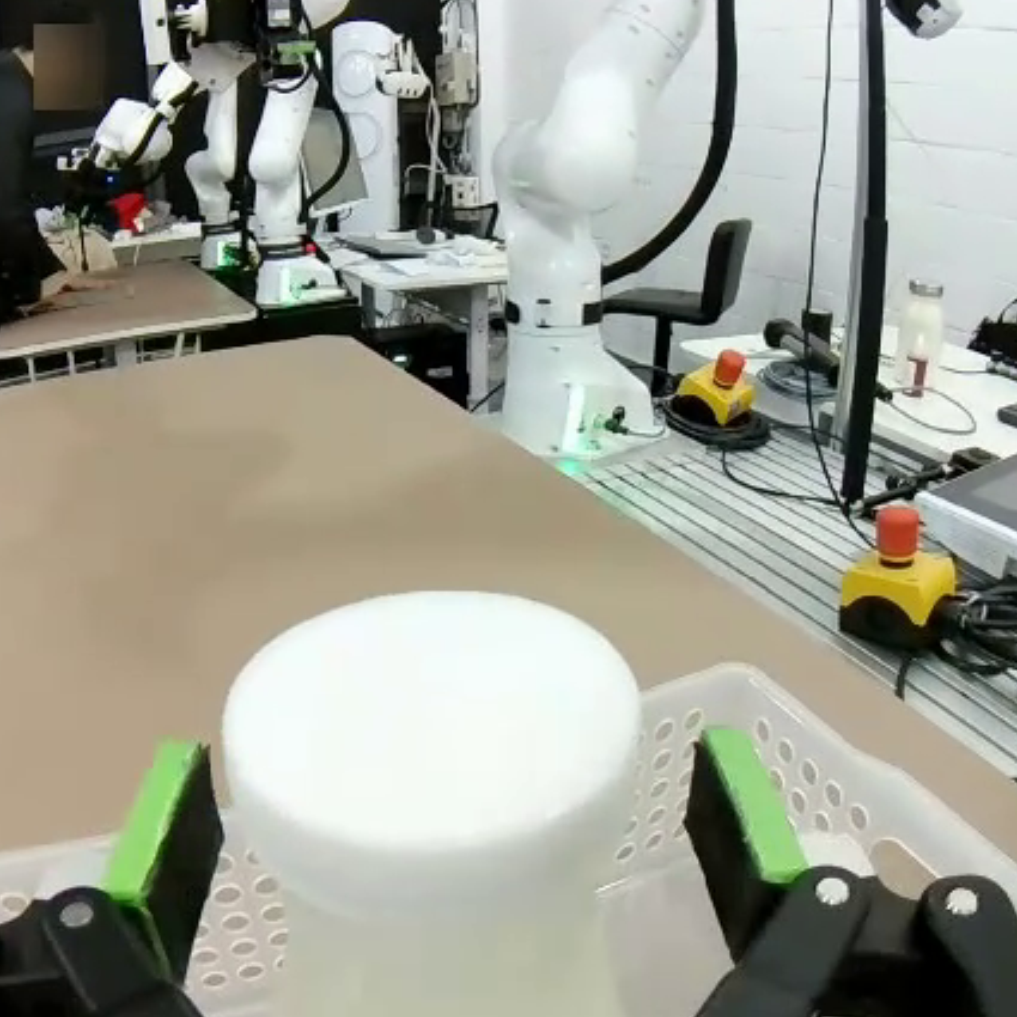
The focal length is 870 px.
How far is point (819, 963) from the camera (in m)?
0.081
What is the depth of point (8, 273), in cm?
181.3
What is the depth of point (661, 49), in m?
0.851
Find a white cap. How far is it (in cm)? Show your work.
Position in the image: (429, 745)
Endpoints: (226, 756), (635, 756)
Span in pixels = 635 - 226 = 409 px
Physical span: about 4.7 cm
Distance from the camera = focal length * physical span / span in pixels = 870 * 4.7 / 409 = 10.0 cm
